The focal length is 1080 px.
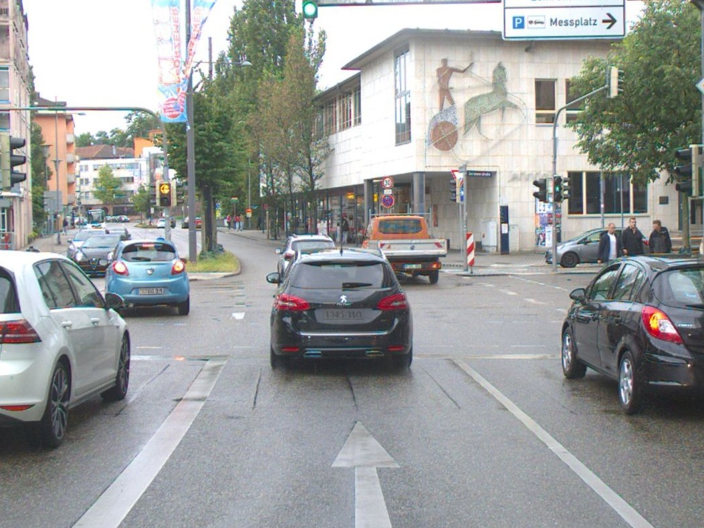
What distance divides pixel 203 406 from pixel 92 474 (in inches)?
120

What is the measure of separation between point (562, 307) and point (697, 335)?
1401 cm

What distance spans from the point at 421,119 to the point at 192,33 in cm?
1335

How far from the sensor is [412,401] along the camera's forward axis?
10856 millimetres

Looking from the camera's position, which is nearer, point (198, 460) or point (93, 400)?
point (198, 460)

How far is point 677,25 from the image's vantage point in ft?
120

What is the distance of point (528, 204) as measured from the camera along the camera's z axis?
51364mm

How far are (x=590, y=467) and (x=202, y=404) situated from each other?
438cm

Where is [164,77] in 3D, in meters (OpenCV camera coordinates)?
(-6.95, -6.59, 40.21)

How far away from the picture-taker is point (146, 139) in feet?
143

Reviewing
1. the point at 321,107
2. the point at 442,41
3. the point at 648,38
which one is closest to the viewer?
the point at 648,38

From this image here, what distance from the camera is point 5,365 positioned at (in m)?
7.79

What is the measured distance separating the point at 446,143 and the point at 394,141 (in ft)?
14.3

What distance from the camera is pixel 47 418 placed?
26.5 feet

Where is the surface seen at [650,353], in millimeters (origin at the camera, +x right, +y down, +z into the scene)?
(2682, 769, 9604)

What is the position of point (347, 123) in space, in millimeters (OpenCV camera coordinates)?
(-291, -8820, 71156)

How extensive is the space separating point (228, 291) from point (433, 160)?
22164 mm

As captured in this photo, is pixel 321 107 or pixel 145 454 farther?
pixel 321 107

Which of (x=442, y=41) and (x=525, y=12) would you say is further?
(x=442, y=41)

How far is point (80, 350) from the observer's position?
8.90 metres

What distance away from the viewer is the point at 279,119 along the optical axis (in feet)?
247

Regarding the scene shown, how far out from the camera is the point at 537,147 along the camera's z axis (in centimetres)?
5140

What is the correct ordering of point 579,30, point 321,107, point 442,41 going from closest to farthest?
point 579,30
point 442,41
point 321,107
